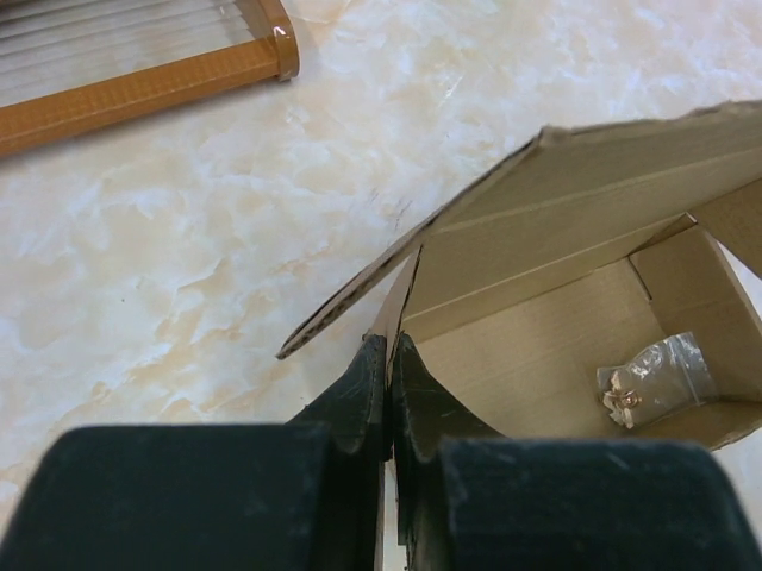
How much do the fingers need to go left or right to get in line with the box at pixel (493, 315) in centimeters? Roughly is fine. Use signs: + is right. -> 5
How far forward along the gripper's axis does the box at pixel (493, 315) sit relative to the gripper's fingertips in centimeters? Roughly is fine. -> 7
